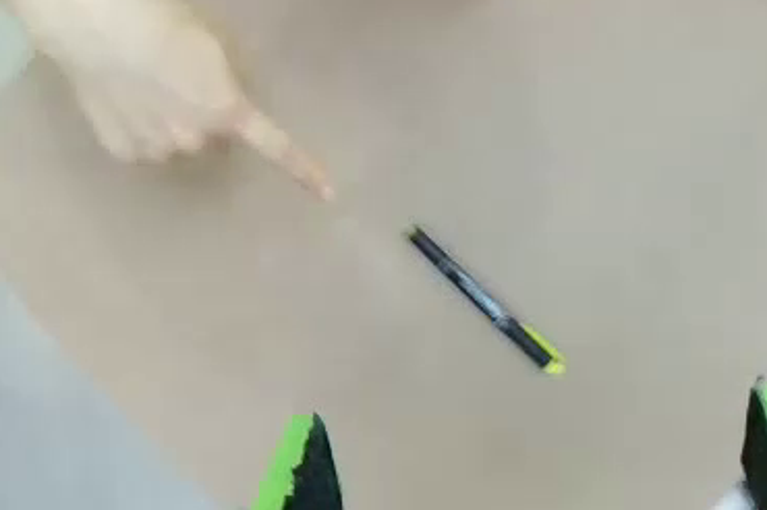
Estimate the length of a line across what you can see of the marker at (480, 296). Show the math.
Actual size ≈ 13.4 cm
Endpoints: (410, 231), (562, 372)
Size in pixels = √((562 − 410)² + (372 − 231)²) = 207 px
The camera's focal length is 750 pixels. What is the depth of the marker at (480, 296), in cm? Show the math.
Distance from the camera = focal length × actual size / size in pixels = 750 × 13.4 / 207 = 48.6 cm
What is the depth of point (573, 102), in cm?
49.6
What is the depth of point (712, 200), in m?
0.49
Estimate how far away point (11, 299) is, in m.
1.33
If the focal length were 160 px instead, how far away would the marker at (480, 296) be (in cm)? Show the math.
Distance from the camera = focal length × actual size / size in pixels = 160 × 13.4 / 207 = 10.4 cm
